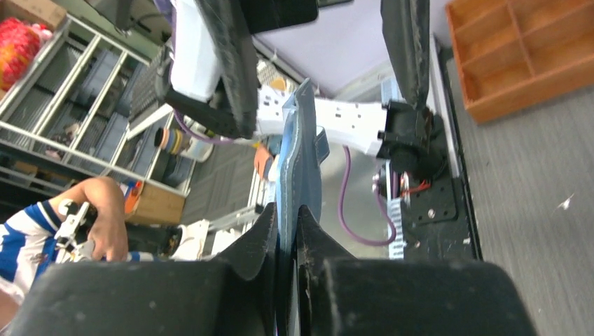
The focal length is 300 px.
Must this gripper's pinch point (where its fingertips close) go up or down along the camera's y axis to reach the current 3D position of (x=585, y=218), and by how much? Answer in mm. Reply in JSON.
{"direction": "down", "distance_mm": 34}

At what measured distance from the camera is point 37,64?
10.065 ft

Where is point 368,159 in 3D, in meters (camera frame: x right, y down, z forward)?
(0.155, -0.026, 0.624)

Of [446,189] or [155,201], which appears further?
[155,201]

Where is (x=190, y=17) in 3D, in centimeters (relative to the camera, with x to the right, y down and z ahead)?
(-10.1, -15.1, 29.4)

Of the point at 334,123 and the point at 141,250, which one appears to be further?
the point at 141,250

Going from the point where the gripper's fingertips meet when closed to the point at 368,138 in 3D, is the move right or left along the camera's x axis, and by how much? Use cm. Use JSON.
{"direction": "right", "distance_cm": 10.6}

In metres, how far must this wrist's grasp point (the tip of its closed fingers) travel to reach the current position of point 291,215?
0.043

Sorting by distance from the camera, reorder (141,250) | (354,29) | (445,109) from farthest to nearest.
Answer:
(141,250)
(354,29)
(445,109)

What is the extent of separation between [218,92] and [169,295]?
1.417 ft

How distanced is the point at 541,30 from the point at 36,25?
4.261 m

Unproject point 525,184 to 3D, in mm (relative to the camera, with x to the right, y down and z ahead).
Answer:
(307, 17, 397)

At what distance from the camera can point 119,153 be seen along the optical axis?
338.3 cm

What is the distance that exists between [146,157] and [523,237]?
149.78 inches

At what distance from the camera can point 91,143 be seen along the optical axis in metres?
3.293

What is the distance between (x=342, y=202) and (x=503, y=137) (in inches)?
11.45

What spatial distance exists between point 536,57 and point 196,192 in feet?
11.340

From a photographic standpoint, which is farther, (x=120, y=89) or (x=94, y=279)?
(x=120, y=89)

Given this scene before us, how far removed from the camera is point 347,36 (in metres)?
0.664

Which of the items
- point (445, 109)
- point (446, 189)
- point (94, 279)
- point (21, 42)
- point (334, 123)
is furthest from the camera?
point (21, 42)

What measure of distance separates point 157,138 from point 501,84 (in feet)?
11.815

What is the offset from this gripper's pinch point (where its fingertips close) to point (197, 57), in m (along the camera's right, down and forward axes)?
(-0.107, -0.150, 0.197)

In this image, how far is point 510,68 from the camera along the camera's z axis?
47.0 centimetres

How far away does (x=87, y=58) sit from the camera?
344.6 centimetres

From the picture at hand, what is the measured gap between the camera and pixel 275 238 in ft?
0.319

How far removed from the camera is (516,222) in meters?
0.387

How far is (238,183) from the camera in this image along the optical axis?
110.49 inches
